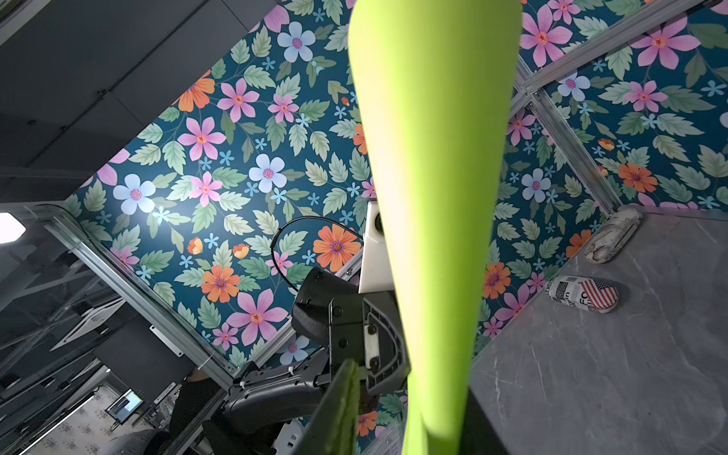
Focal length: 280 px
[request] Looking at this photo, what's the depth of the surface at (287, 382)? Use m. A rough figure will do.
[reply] About 0.38 m from the camera.
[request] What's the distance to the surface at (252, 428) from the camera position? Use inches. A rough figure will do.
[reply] The surface at (252, 428) sits about 17 in away.
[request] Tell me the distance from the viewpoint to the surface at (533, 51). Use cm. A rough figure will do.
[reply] Approximately 62 cm.
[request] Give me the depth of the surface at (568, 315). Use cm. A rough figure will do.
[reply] The depth is 60 cm.
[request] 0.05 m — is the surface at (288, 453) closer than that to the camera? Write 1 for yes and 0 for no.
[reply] 0
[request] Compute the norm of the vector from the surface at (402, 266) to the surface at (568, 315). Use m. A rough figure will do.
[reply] I'd say 0.73 m.
